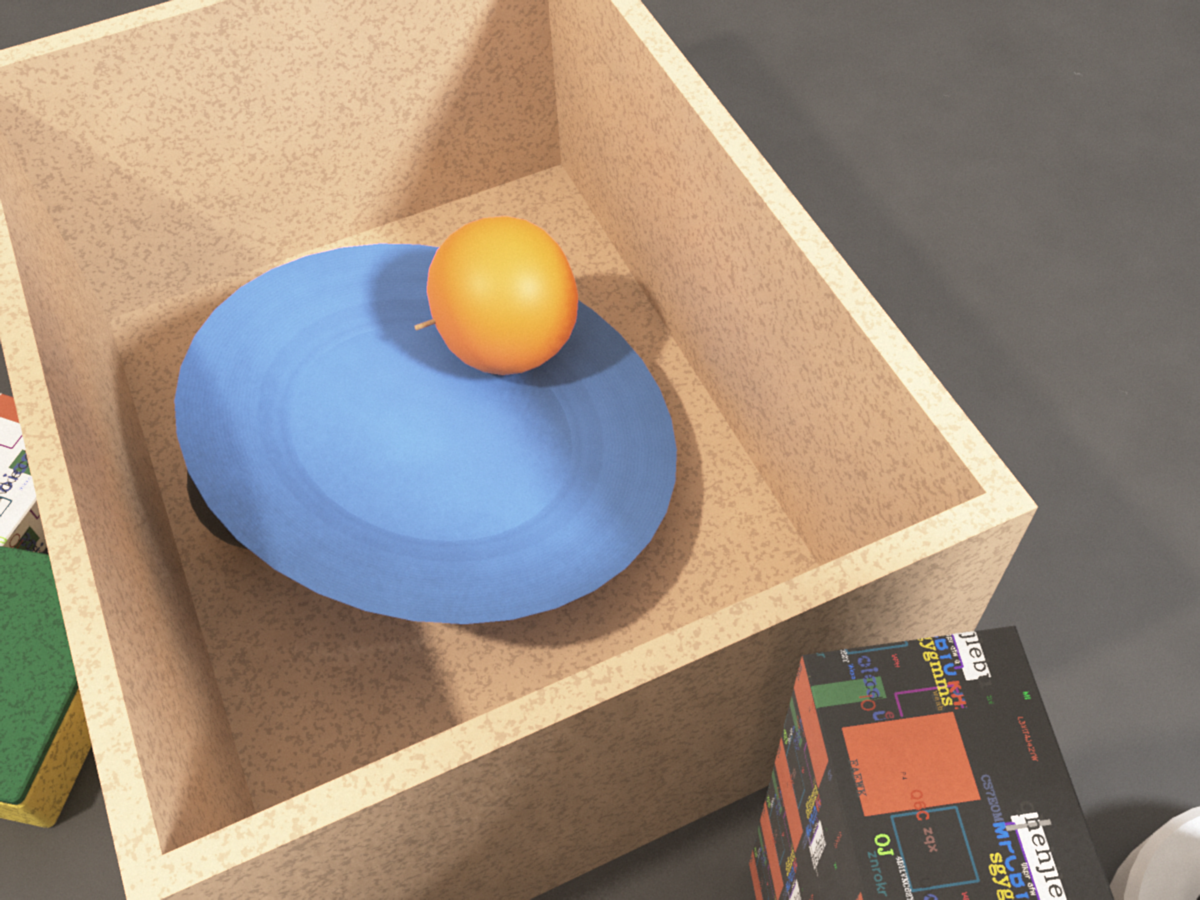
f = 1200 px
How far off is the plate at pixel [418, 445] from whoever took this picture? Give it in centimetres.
About 56.1 centimetres

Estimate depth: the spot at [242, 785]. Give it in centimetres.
About 50.9 centimetres

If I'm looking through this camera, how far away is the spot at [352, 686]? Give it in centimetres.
About 54.5 centimetres

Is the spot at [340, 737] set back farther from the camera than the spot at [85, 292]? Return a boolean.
False

